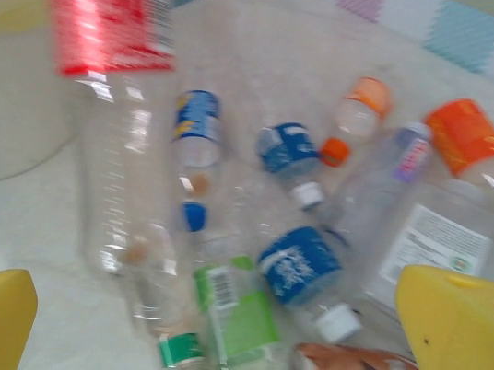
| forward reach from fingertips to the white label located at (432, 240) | 17.6 centimeters |
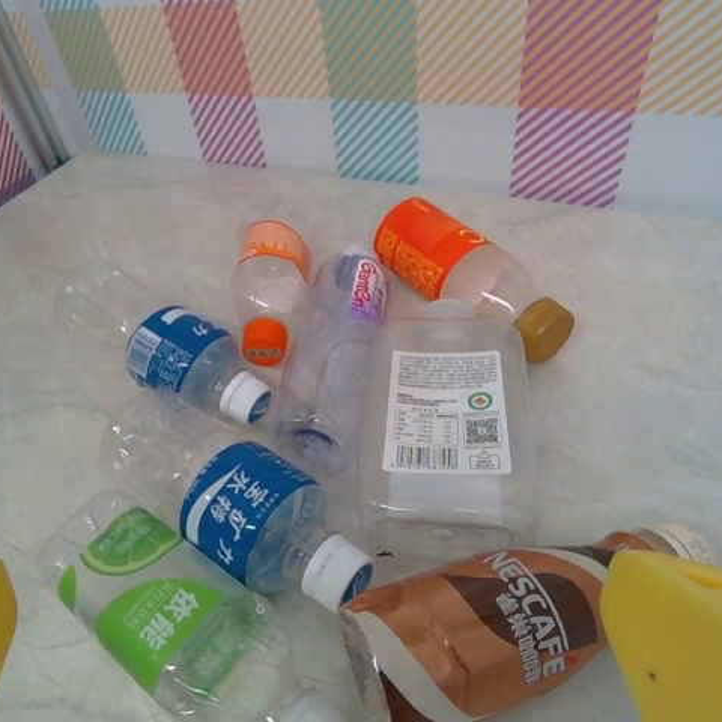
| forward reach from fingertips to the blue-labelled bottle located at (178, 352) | 26.4 centimeters |
